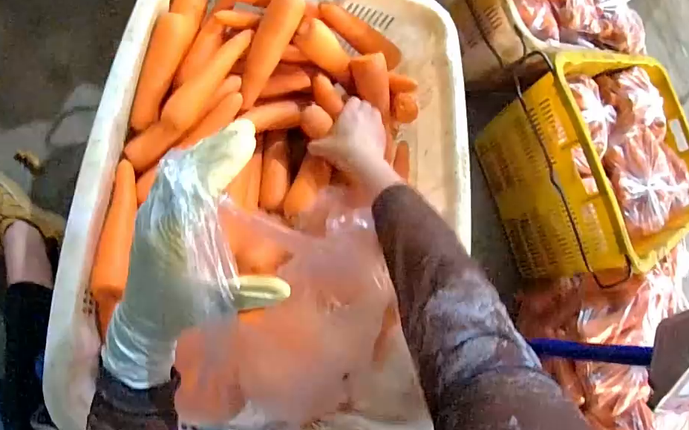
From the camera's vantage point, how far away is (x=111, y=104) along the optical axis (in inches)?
17.20

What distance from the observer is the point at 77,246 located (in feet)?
1.30

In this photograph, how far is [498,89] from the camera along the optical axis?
37.11 inches

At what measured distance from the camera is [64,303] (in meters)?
0.37

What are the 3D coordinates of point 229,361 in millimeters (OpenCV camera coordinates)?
(-110, 144, 420)

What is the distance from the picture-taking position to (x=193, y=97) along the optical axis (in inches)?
22.06

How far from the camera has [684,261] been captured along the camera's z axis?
1.02 metres

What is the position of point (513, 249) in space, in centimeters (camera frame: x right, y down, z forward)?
(40.7, 8.1, 104.0)

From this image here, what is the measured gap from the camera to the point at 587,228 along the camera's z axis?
0.82 metres

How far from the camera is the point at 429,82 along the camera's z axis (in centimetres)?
70.4

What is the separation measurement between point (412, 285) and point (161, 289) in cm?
25.5

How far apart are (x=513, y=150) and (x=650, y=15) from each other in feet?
6.42

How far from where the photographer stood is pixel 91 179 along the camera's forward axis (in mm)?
414

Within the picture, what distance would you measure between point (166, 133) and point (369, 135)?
0.27 meters

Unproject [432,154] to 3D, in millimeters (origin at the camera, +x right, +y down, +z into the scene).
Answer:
(132, -89, 669)
